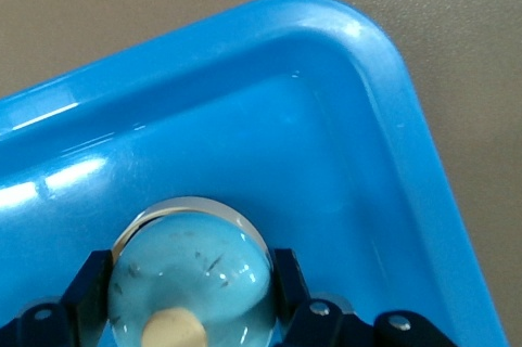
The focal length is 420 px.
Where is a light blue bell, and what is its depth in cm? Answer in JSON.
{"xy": [195, 271], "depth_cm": 12.9}
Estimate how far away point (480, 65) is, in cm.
15.4
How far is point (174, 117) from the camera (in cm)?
16.3
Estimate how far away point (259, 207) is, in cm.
16.1
